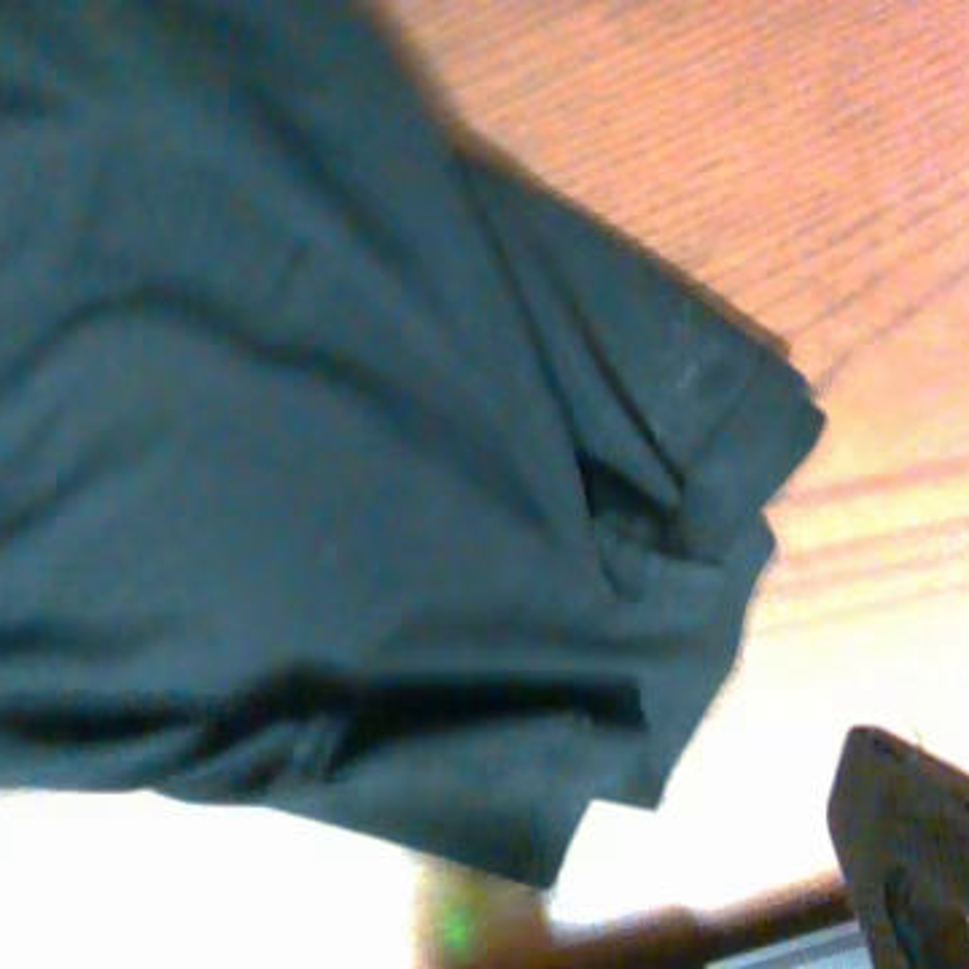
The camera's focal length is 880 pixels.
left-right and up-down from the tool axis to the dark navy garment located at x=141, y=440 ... Left: 9.2 centimetres, down: 4.5 centimetres.
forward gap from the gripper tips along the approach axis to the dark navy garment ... 21.8 centimetres.
